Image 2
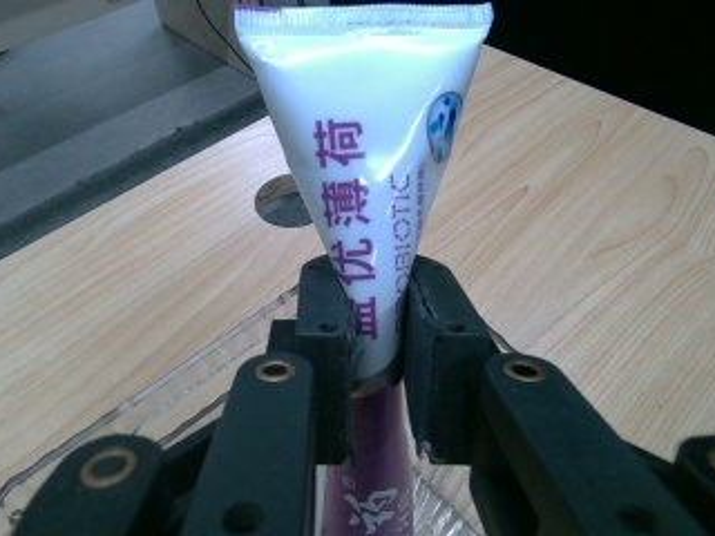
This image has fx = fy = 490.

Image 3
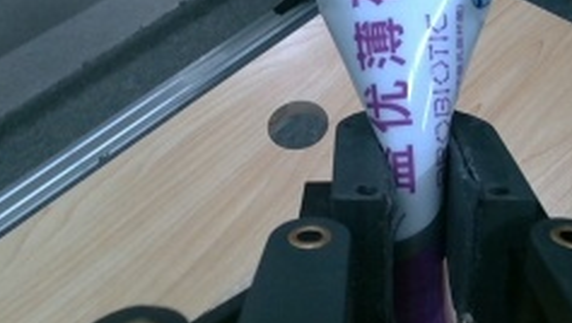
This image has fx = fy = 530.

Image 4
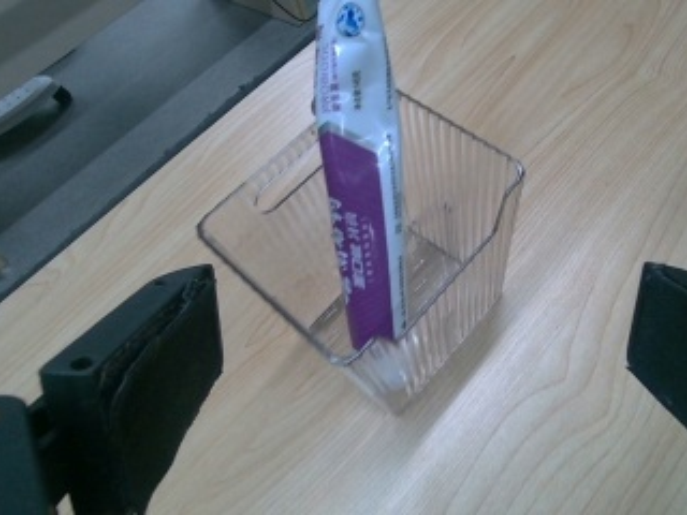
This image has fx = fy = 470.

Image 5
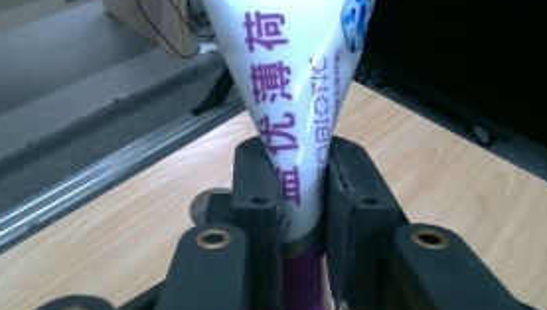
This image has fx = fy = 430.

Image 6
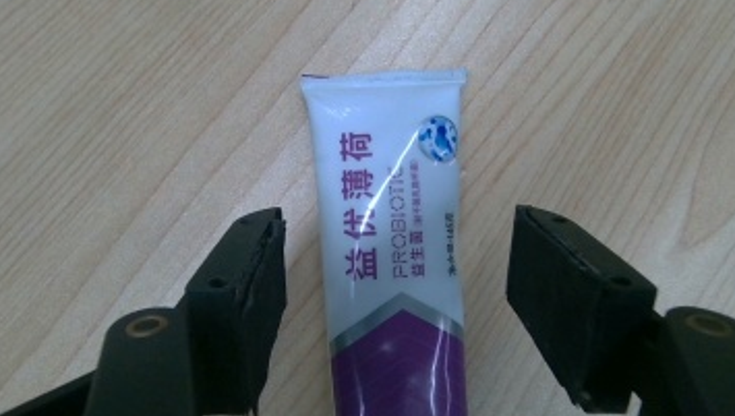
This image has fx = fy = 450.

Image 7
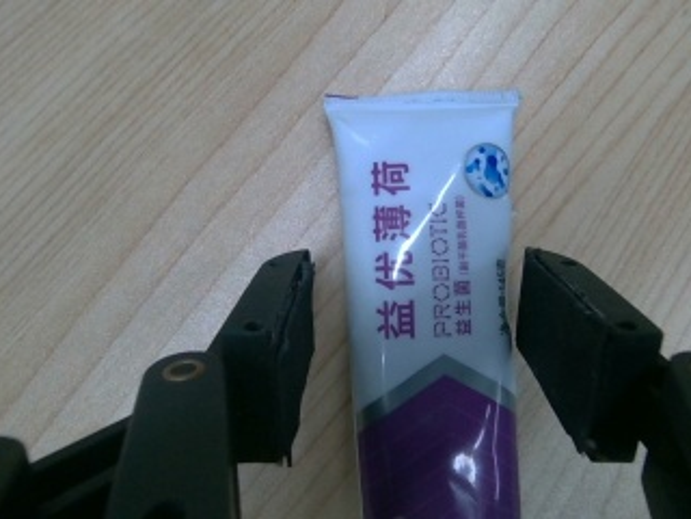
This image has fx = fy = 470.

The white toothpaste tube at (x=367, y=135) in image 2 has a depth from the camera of 79 mm.
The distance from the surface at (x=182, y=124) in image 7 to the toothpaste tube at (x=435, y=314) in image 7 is 78 mm.
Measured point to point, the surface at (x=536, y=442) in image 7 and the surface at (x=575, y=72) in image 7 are 93 mm apart.
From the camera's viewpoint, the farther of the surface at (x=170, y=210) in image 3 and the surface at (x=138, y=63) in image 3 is the surface at (x=138, y=63) in image 3.
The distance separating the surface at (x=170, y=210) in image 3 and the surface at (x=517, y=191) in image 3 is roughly 346 mm.
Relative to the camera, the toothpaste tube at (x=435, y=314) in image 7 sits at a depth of 98 mm.
